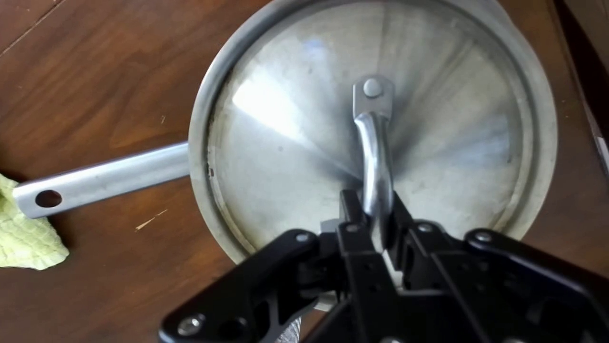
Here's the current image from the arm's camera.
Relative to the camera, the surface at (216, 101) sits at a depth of 18.3 centimetres.
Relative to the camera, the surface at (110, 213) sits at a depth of 34.5 centimetres.
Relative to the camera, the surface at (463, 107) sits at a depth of 17.3 centimetres.
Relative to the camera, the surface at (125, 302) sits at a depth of 38.8 centimetres.
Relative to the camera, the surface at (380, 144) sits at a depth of 16.1 centimetres.
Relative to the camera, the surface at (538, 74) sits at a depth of 16.6 centimetres.
